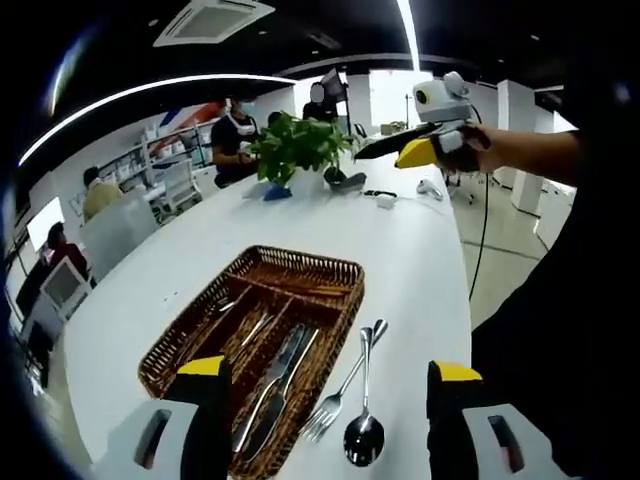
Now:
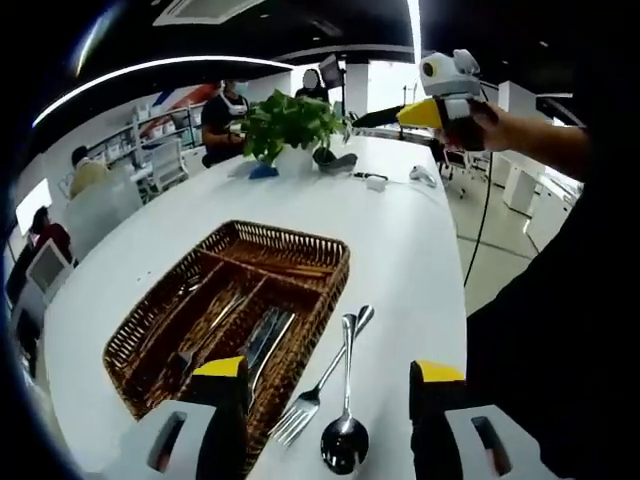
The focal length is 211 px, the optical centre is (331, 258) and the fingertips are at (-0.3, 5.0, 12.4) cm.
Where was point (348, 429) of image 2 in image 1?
[367, 427]
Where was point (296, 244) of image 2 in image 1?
[316, 266]
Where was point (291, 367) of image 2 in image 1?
[318, 374]
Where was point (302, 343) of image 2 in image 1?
[327, 354]
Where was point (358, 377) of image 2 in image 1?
[375, 382]
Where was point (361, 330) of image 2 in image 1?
[377, 341]
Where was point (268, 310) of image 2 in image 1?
[294, 327]
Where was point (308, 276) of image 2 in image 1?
[328, 295]
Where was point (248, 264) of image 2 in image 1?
[274, 287]
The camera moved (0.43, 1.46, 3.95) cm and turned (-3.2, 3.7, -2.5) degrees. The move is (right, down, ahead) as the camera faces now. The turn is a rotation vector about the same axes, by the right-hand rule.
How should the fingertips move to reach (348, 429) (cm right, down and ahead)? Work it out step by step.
In image 1: (367, 427)
Lens distortion: too large to triangulate
Depth ≈ 15.5 cm
Right of the camera ≈ 1.6 cm
Down from the camera ≈ 16.6 cm
From the fingertips = (right, down, depth) − fingertips = (1.6, 16.6, 15.5) − (-0.3, 5.0, 12.4) = (1.9, 11.6, 3.1) cm
Would the fingertips close on that exact spot? no
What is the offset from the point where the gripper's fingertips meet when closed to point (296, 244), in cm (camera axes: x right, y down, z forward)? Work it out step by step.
In image 1: (316, 266)
Lens distortion: small
With the camera's turn undone = (316, 266) rotated by (3.2, -3.7, 2.5) degrees = (302, 253)
Parallax in y = 253 − 244 = 9 px, too small to triangulate
Depth ≈ 34.7 cm
Right of the camera = (x − centre x) × depth / focal length = (296 − 331) × 34.7 / 211 = -5.8 cm
Down from the camera = (y − centre y) × depth / focal length = (244 − 258) × 34.7 / 211 = -2.3 cm
From the fingertips = (right, down, depth) − fingertips = (-5.8, -2.3, 34.7) − (-0.3, 5.0, 12.4) = (-5.5, -7.3, 22.3) cm
Would the fingertips close on that exact spot? no
